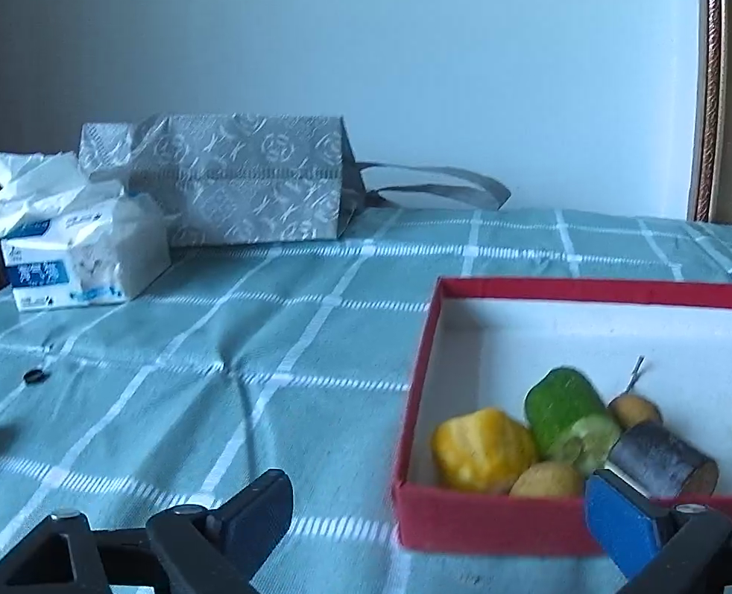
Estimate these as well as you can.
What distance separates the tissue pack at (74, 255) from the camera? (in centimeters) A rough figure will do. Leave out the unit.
42

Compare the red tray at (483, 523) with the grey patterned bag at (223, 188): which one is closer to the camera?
red tray

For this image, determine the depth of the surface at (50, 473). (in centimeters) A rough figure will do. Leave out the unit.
24

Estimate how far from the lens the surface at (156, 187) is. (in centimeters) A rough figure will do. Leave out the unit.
52

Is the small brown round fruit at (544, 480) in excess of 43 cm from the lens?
No.

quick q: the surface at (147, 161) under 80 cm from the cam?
Yes.

